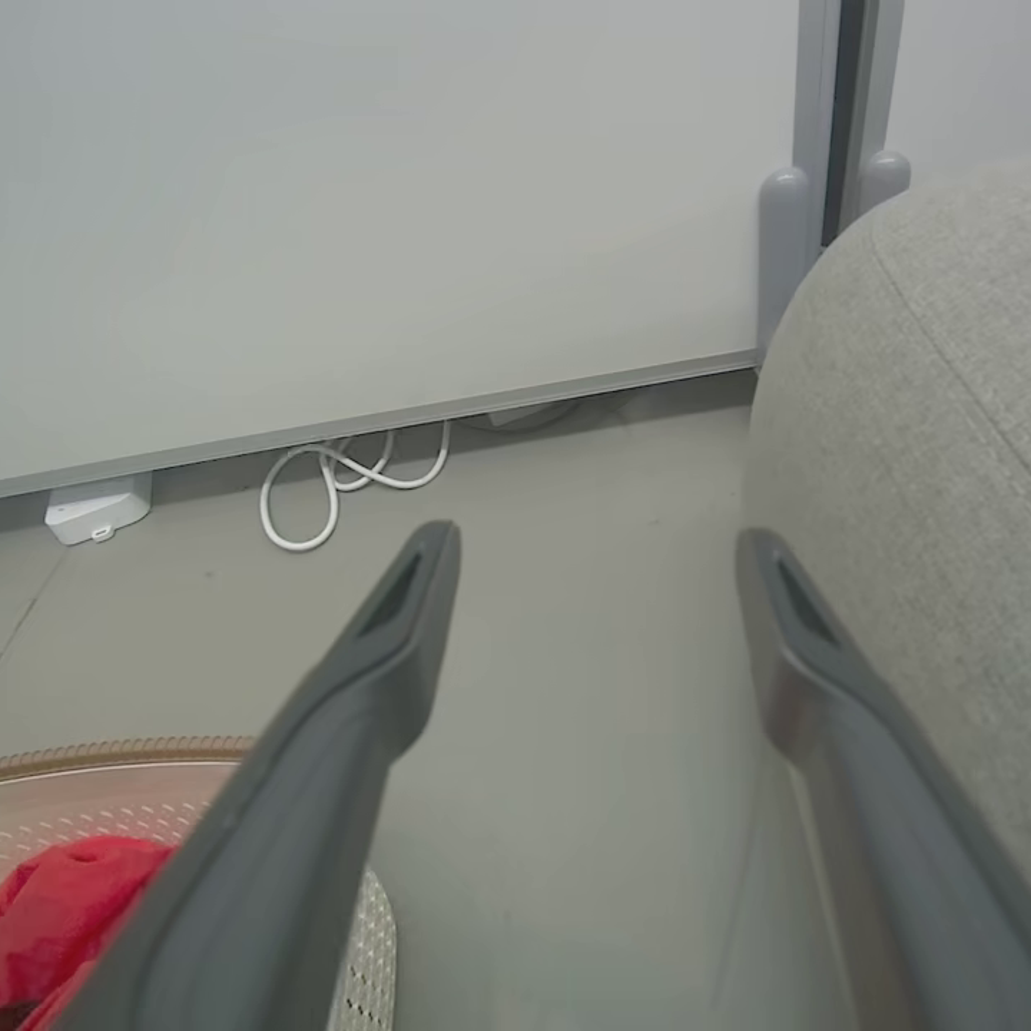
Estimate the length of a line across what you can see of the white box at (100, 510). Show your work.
Physical size ≈ 10.0 cm
Endpoints: (44, 520), (148, 502)
Size in the image = √((148 − 44)² + (520 − 502)²) = 106 px
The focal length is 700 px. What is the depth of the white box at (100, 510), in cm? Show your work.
Distance from the camera = focal length × physical size ÷ size in the image = 700 × 10.0 ÷ 106 = 66.0 cm
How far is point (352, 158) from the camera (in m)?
0.50
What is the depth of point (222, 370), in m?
0.61
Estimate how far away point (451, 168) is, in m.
0.52
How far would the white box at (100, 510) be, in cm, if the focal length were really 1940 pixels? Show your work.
Distance from the camera = focal length × physical size ÷ size in the image = 1940 × 10.0 ÷ 106 = 183.0 cm
